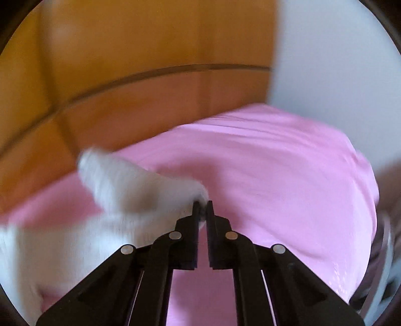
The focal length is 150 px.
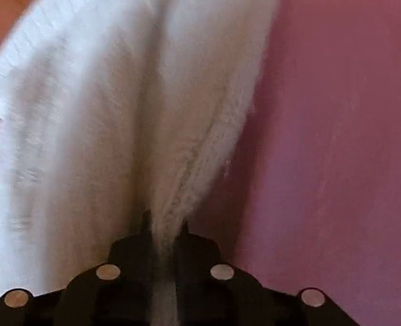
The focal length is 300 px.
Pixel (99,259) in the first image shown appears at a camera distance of 15.9 cm.
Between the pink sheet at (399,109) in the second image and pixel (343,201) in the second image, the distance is 5.0 cm.
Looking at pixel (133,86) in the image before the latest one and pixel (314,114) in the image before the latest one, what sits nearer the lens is pixel (133,86) in the image before the latest one.
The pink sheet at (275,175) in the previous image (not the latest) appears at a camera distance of 27.3 cm.
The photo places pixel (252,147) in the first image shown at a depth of 34.5 cm.
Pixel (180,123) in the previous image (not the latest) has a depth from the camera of 41.9 cm.
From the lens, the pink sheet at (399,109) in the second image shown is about 11.1 cm away.
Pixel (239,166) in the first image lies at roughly 29.7 cm from the camera.
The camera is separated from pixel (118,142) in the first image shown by 34.1 cm.
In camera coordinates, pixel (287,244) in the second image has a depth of 12.1 cm.
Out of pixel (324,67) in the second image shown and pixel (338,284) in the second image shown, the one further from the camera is pixel (324,67) in the second image shown.
